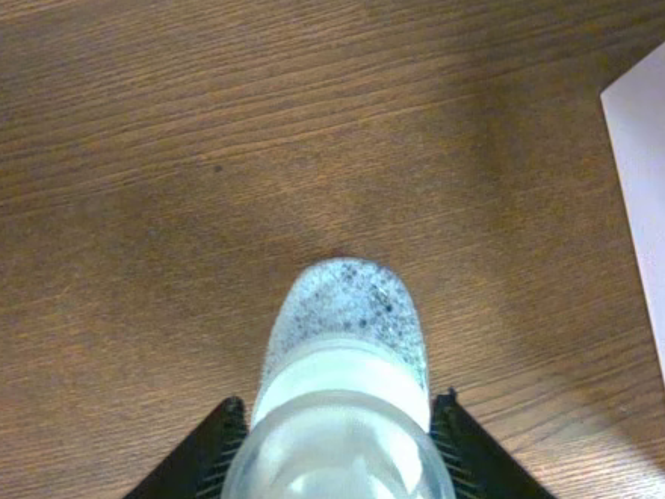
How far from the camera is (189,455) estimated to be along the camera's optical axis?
2.77 inches

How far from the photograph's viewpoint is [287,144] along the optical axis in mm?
245

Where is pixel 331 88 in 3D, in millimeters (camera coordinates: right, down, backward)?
(0, -80, -245)

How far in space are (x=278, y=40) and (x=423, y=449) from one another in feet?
0.717

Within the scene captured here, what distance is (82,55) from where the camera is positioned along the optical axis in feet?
0.849

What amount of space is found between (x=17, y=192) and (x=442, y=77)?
225mm

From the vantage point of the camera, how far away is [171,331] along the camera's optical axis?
0.244m

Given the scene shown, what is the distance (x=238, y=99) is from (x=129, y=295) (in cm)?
11.3

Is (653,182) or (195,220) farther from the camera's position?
(195,220)

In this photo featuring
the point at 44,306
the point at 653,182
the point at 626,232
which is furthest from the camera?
the point at 44,306

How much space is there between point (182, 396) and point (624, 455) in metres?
0.211

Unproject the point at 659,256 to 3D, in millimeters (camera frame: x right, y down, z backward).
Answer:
(145, 3, -212)

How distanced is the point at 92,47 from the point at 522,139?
225mm

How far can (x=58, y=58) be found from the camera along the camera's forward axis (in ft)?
0.852

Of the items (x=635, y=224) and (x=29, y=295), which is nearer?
(x=635, y=224)

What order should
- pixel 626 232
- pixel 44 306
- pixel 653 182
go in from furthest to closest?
pixel 44 306 → pixel 626 232 → pixel 653 182

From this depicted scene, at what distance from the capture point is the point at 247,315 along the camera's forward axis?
9.50 inches

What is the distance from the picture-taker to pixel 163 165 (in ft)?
0.821

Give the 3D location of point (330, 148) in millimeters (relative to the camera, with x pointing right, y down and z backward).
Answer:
(-1, -50, -243)

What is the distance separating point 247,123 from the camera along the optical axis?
0.813ft

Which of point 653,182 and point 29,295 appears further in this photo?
point 29,295

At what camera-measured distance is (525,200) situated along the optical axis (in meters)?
0.233

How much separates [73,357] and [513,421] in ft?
0.712
